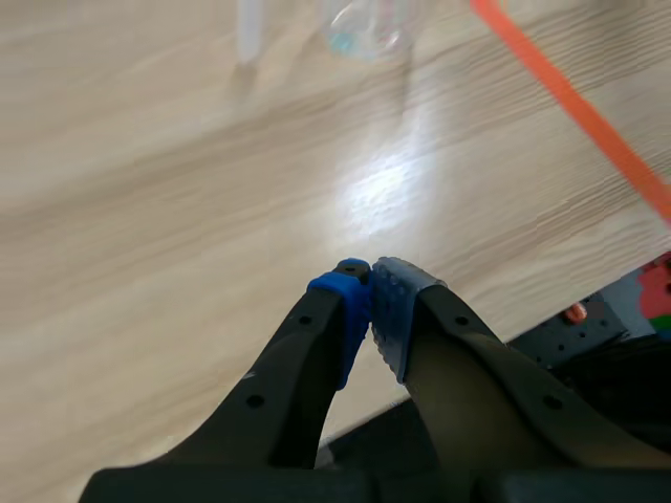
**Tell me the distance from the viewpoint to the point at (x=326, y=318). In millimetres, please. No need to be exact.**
98mm or so.

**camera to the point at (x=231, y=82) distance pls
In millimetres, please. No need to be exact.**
291mm from the camera.

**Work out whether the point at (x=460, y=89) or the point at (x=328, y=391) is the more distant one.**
I think the point at (x=460, y=89).

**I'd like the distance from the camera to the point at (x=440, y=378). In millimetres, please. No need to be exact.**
Depth: 95mm.

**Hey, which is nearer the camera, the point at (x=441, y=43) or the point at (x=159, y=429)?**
The point at (x=159, y=429) is in front.

